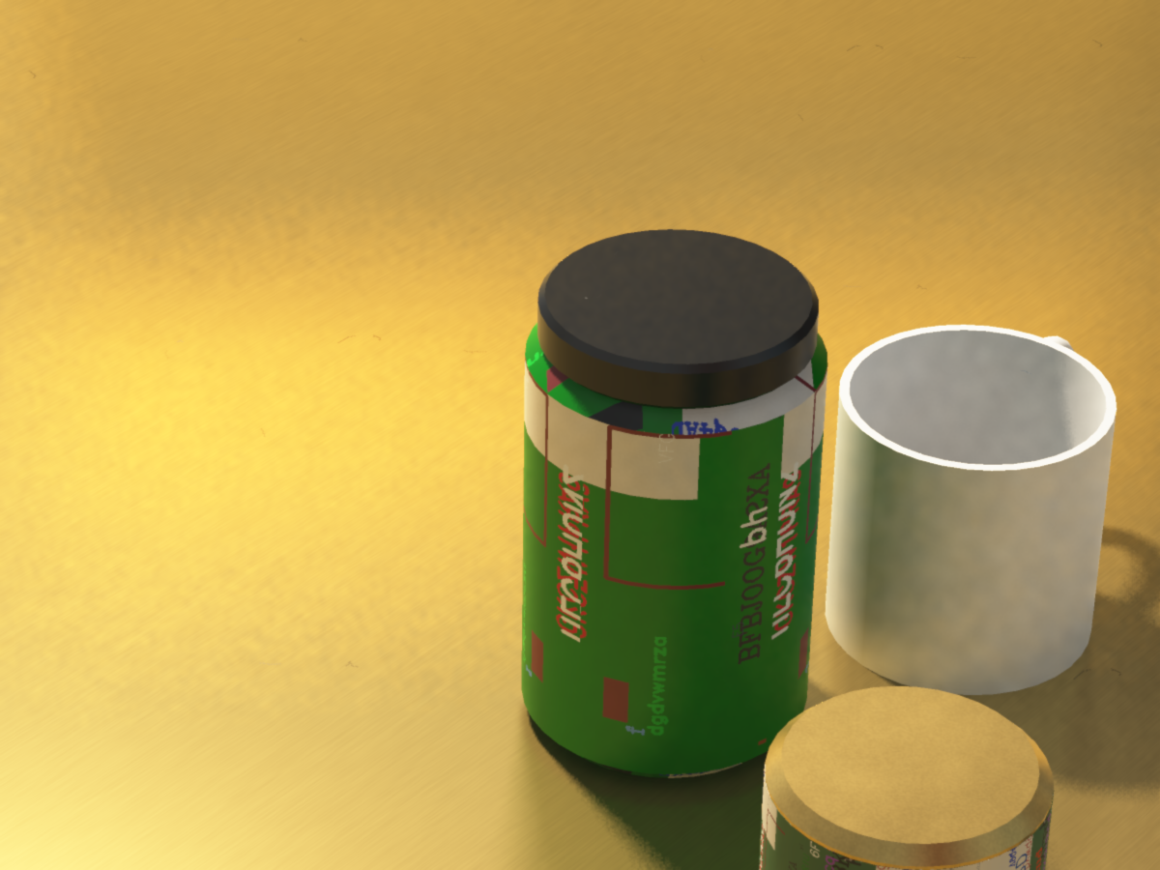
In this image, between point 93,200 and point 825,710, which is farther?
point 93,200

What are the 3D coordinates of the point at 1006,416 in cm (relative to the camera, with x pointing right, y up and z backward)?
(13.8, 0.6, -117.8)

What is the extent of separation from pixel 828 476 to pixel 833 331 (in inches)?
3.84

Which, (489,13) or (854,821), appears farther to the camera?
(489,13)

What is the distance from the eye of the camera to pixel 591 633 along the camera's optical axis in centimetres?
107.3

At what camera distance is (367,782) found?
1.10 m

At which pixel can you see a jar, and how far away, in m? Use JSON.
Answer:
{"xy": [671, 501], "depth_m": 1.040}

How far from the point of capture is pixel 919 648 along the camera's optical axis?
1134 millimetres

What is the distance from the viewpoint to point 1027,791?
0.92 metres

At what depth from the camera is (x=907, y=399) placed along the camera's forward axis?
1173mm

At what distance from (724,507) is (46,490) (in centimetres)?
28.9

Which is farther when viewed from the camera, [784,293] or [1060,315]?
[1060,315]

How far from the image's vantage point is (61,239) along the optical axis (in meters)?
1.37

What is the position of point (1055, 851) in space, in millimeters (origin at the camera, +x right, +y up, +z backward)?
(141, -123, -1074)

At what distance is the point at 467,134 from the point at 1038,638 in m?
0.41

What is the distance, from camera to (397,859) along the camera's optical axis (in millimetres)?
1066

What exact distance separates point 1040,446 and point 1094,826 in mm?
146

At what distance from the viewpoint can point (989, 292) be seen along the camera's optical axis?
4.437 feet
